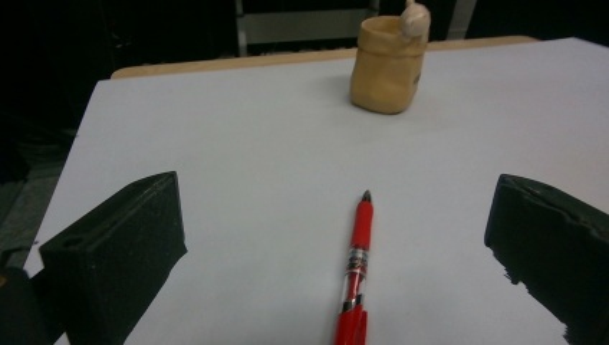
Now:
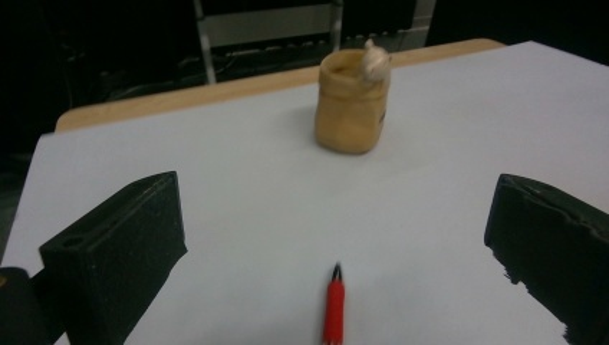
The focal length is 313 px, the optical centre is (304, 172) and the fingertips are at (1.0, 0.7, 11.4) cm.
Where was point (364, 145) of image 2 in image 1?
[396, 105]
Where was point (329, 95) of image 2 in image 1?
[367, 51]
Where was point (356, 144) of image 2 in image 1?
[390, 102]
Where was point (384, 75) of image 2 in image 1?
[422, 30]
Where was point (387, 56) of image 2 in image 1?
[427, 12]
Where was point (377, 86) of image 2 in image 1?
[414, 43]
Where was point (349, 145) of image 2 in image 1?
[383, 103]
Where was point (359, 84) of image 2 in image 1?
[398, 38]
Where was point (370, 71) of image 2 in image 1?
[410, 24]
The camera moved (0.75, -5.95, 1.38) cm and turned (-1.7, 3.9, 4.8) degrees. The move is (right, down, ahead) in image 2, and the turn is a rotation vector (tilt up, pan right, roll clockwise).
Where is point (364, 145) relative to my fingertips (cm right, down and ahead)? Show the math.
Match in image 1: (396, 105)
Lens distortion: small
Corrected for the turn = (396, 105) rotated by (1.7, -3.9, -4.8) degrees = (368, 90)
Shift in y = 90 − 145 = -55 px
Pixels from centre = 90 − 172 = -82 px
Depth = (focal length × move down − pixels from centre × move ahead) / shift = (313 × (-5.95) − (-82) × 1.38) / (-55) = (-1862.35 − (-113.16)) / (-55) = -1749.19 / (-55) = 31.8 cm
Right of the camera = (x − centre x) × depth / focal length = (364 − 304) × 31.8 / 313 = 6.1 cm
Down from the camera = (y − centre y) × depth / focal length = (145 − 172) × 31.8 / 313 = -2.7 cm
From the fingertips = (right, down, depth) − fingertips = (6.1, -2.7, 31.8) − (1.0, 0.7, 11.4) = (5.1, -3.4, 20.4) cm
Between the fingers? no
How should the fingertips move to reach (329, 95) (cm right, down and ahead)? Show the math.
Match in image 1: (367, 51)
Lens distortion: small
Corrected for the turn = (367, 51) rotated by (1.7, -3.9, -4.8) degrees = (335, 38)
Shift in y = 38 − 95 = -57 px
Pixels from centre = 38 − 172 = -134 px
Depth = (focal length × move down − pixels from centre × move ahead) / shift = (313 × (-5.95) − (-134) × 1.38) / (-57) = (-1862.35 − (-184.92)) / (-57) = -1677.43 / (-57) = 29.4 cm
Right of the camera = (x − centre x) × depth / focal length = (329 − 304) × 29.4 / 313 = 2.3 cm
Down from the camera = (y − centre y) × depth / focal length = (95 − 172) × 29.4 / 313 = -7.2 cm
From the fingertips = (right, down, depth) − fingertips = (2.3, -7.2, 29.4) − (1.0, 0.7, 11.4) = (1.3, -7.9, 18.0) cm
Between the fingers? no
